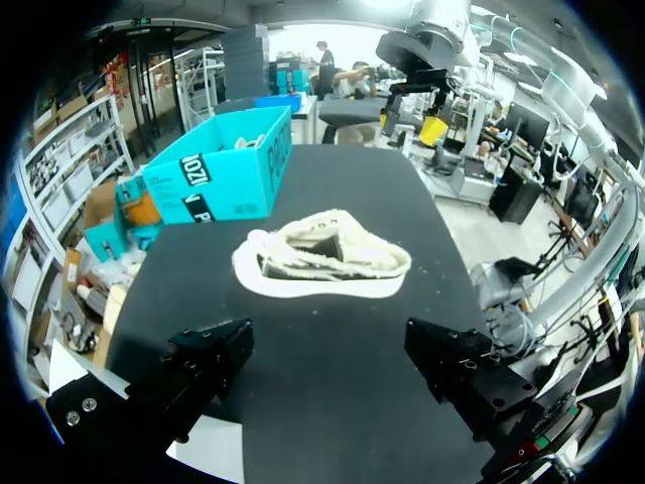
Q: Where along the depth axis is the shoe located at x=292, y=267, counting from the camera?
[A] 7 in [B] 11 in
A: [B]
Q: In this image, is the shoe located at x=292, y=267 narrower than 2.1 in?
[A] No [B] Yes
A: [A]
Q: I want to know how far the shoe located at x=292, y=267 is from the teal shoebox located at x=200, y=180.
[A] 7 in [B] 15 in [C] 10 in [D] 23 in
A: [C]
